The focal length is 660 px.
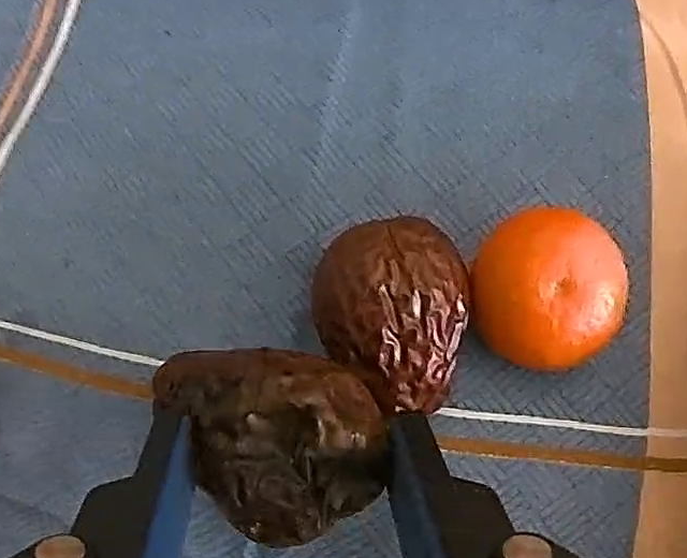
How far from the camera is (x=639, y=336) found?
0.152 m

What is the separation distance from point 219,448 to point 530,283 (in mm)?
70

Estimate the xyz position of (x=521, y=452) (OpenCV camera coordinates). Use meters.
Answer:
(0.041, 0.040, 0.144)

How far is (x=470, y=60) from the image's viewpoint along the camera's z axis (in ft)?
0.589

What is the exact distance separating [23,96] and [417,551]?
7.13 inches

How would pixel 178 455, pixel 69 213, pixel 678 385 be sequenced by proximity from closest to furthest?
pixel 178 455
pixel 678 385
pixel 69 213

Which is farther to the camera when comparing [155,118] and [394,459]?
[155,118]

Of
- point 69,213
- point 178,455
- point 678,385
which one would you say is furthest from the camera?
point 69,213

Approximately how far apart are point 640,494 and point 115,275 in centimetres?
14.2

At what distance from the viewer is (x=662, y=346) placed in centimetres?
15.0

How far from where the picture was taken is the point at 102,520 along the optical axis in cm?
8.0

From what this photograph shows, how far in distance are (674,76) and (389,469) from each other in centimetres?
14.5

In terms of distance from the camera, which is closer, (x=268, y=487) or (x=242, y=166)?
(x=268, y=487)

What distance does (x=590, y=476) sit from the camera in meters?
0.141

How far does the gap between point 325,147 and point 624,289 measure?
8.5cm

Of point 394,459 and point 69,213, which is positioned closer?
point 394,459

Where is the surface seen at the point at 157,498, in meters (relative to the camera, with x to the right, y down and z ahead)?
(-0.025, 0.031, 0.085)

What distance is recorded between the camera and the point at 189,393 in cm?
11.0

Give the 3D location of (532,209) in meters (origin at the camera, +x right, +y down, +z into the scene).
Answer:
(0.042, -0.015, 0.140)

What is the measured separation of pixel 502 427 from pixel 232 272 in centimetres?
7.6

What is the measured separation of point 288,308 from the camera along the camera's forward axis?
159 millimetres

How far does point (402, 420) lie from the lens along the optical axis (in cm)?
11.1

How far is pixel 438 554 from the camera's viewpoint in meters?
0.079
